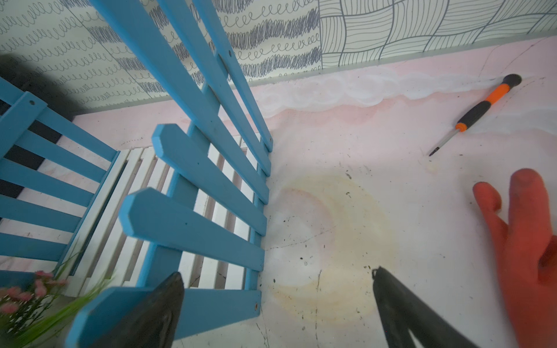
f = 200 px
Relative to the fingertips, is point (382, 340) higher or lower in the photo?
In the photo, point (382, 340) appears lower than the fingertips.
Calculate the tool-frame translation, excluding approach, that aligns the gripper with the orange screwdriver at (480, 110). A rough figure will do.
Shift 24 cm to the right and 5 cm up.
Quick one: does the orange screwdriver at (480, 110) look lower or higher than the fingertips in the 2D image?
The orange screwdriver at (480, 110) is higher in the 2D image.
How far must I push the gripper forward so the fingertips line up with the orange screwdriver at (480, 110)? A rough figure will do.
Estimated 17 cm.
